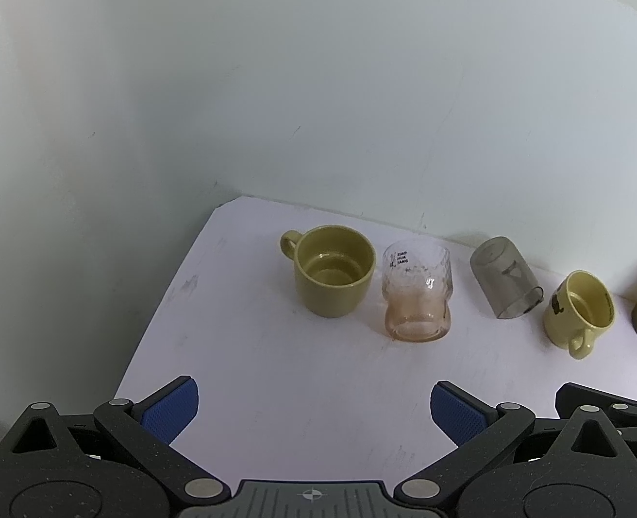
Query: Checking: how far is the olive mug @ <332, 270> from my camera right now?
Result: 438 mm or so.
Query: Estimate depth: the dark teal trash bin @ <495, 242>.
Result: I don't see the dark teal trash bin anywhere in the frame.
